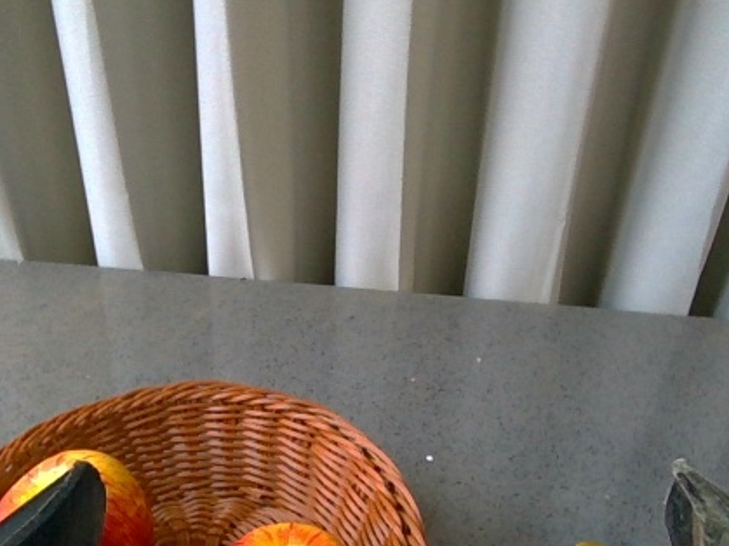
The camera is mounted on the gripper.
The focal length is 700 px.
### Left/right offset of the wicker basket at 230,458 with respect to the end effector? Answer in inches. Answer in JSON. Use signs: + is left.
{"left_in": 2.4}

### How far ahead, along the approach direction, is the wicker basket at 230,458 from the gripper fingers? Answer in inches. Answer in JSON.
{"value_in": 9.9}

